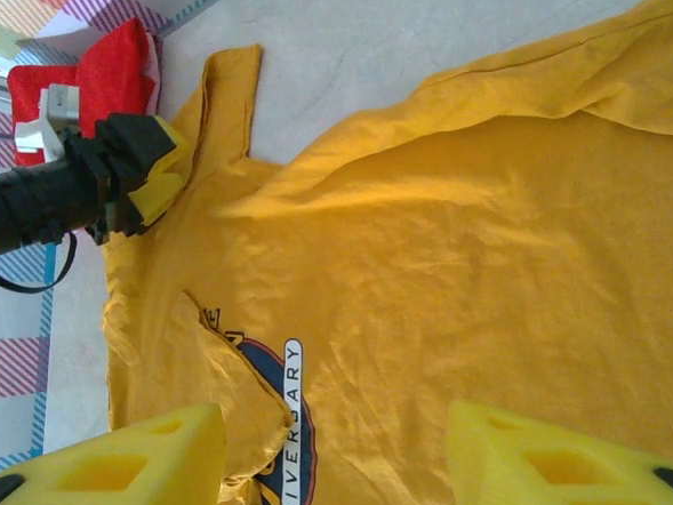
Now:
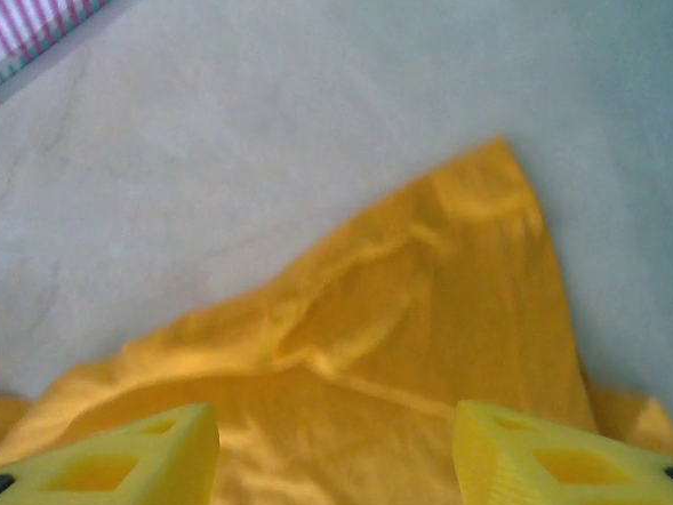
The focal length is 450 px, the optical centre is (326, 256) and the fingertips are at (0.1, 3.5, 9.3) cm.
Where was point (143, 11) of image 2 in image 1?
out of view
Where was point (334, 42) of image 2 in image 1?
out of view
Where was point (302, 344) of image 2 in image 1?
[608, 82]
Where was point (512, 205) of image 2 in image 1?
out of view
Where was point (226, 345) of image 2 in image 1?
[530, 77]
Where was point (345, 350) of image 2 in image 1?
[656, 89]
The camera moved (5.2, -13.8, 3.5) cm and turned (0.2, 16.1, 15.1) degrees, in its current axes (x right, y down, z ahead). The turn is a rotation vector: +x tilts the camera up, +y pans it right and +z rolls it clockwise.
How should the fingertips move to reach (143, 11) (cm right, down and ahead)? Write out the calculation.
In image 1: out of view, so can't triangulate
Depth by eye ~ 24.0 cm
Right of the camera ~ -9.9 cm
Down from the camera ~ -13.2 cm
Offset = (right, down, depth) - fingertips = (-9.9, -13.2, 24.0) - (0.1, 3.5, 9.3) = (-10.0, -16.7, 14.7) cm
Between the fingers? no
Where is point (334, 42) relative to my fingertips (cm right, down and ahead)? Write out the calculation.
In image 1: out of view, so can't triangulate
Depth by eye ~ 19.8 cm
Right of the camera = (x - centre x) * depth / focal length = (334 - 326) * 19.8 / 450 = 0.4 cm
Down from the camera = (y - centre y) * depth / focal length = (42 - 256) * 19.8 / 450 = -9.4 cm
Offset = (right, down, depth) - fingertips = (0.4, -9.4, 19.8) - (0.1, 3.5, 9.3) = (0.3, -12.9, 10.5) cm
Between the fingers? no
